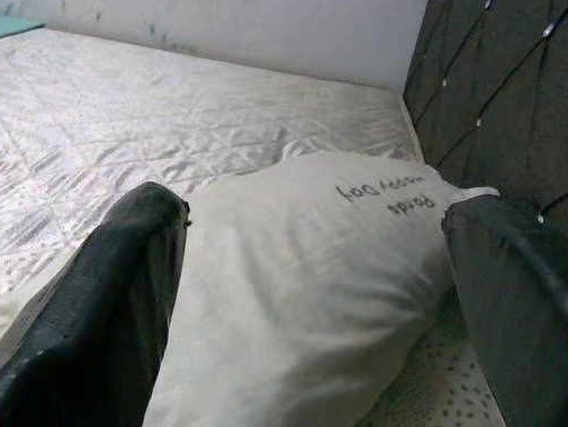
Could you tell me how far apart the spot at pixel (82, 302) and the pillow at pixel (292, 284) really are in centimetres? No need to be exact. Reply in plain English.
The distance of the spot at pixel (82, 302) from the pillow at pixel (292, 284) is about 35 cm.
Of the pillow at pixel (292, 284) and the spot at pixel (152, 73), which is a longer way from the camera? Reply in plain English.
Of the pillow at pixel (292, 284) and the spot at pixel (152, 73), the one with the larger depth is the spot at pixel (152, 73).
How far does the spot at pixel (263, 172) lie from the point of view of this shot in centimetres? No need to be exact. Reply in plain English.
Seen from the camera, the spot at pixel (263, 172) lies at a depth of 58 cm.
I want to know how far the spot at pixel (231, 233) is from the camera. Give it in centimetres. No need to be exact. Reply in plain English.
From the lens, the spot at pixel (231, 233) is about 44 cm away.
